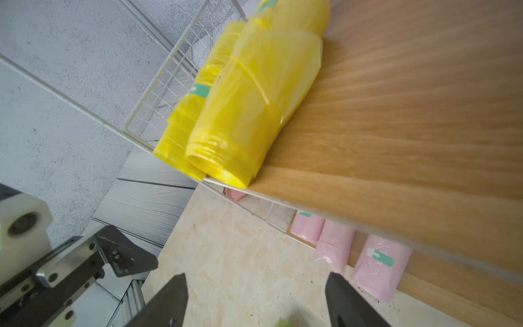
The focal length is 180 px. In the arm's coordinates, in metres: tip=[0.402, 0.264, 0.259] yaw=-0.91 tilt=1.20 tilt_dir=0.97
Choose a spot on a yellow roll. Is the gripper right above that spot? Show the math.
Yellow roll: pixel (169, 150)
Going straight down, the gripper lands at: (259, 278)
Error right in the picture ≈ -0.050 m
Error up in the picture ≈ 0.078 m
Picture right, in the arm's axes = (cos(yaw), sin(yaw)) = (cos(-0.91), sin(-0.91)) = (0.614, -0.790)
Picture up, in the arm's axes = (-sin(yaw), cos(yaw)) = (0.790, 0.614)
Move = error right · picture right + error up · picture up = -0.050 · (0.614, -0.790) + 0.078 · (0.790, 0.614) = (0.031, 0.087) m
Goal = tip + move = (0.402, 0.264) + (0.031, 0.087) = (0.433, 0.351) m
Distance to move = √(0.031² + 0.087²) = 0.092 m
Lined up (within 0.02 m)? 0.092 ≥ 0.02, so no
